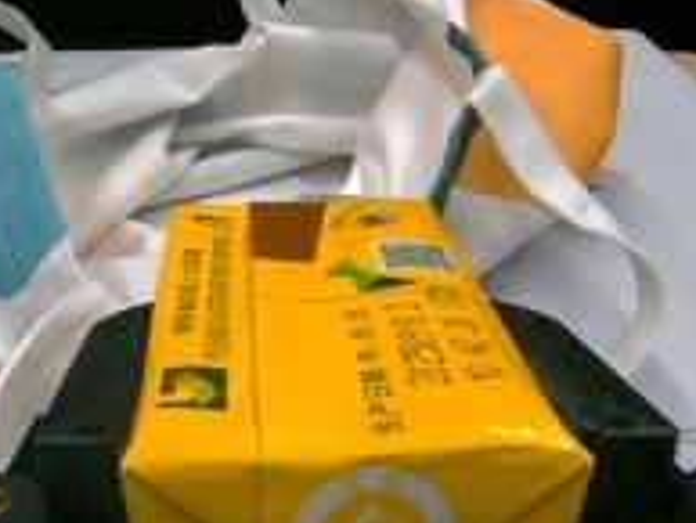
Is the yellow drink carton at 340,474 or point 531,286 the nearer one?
yellow drink carton at 340,474

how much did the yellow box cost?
i can't tell its price from the photo.

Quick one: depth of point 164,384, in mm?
71

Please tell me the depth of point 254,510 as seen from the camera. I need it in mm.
63

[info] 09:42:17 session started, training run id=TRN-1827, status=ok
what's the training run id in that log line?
it's TRN-1827

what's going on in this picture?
a yellow carton with printed text and a qr code sits between black gripper parts, with white fabric-like bags or straps and patches of orange and blue behind it.

